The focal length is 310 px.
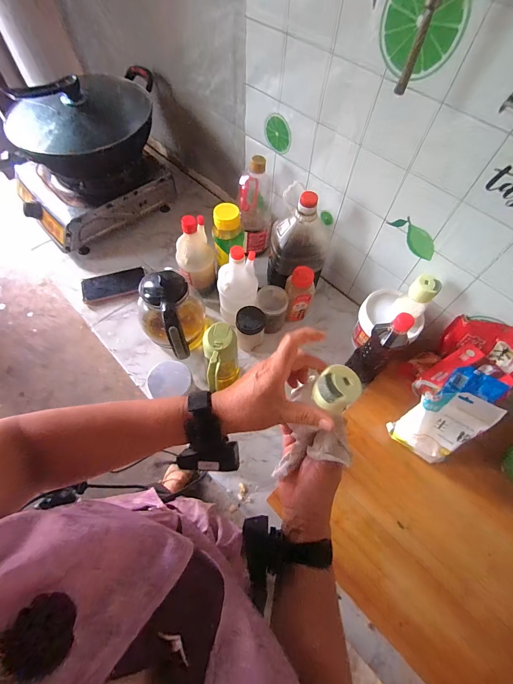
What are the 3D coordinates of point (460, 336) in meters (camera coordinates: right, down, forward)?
(0.419, -0.010, 0.627)

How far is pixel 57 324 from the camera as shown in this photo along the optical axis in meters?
1.606

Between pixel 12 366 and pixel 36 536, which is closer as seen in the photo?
pixel 36 536

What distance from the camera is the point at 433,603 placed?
50.3 centimetres

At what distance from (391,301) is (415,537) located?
1.499 feet

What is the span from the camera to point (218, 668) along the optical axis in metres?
0.198

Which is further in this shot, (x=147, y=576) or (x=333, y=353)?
(x=333, y=353)

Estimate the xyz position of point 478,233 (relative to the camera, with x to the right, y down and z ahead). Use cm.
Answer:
(37.3, -18.1, 51.1)

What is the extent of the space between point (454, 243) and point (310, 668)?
0.643m

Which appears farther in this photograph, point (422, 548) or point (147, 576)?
point (422, 548)

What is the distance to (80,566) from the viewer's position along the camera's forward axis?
18.7 centimetres

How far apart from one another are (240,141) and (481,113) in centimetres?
53.5

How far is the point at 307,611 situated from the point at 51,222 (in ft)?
3.274

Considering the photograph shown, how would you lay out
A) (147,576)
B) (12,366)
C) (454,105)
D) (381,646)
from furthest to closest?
(12,366), (381,646), (454,105), (147,576)

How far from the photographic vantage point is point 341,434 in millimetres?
366

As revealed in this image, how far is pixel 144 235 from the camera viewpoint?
90.8 cm

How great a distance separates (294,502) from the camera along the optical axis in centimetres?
36.9

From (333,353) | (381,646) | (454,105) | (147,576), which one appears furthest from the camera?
(333,353)

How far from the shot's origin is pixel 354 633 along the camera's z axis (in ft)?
1.652

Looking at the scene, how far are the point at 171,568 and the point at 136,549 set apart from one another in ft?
0.092

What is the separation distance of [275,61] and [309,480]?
2.412ft

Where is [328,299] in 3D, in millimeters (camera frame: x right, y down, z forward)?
(198, -118, 839)

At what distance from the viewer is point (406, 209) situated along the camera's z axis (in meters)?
0.573
